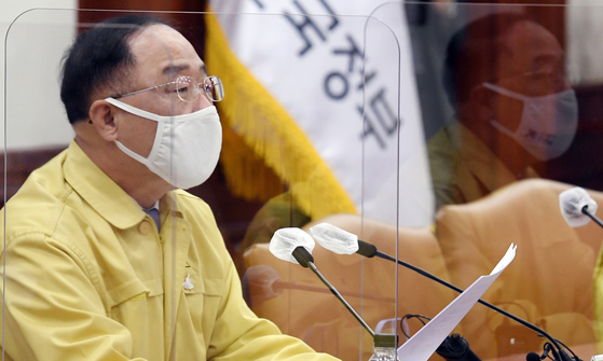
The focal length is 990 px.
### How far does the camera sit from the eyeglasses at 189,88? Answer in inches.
The eyeglasses at 189,88 sits about 51.1 in away.

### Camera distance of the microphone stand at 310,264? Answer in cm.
Somewhere near 137.1 cm.

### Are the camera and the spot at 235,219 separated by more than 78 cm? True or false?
true

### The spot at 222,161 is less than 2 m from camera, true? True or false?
true

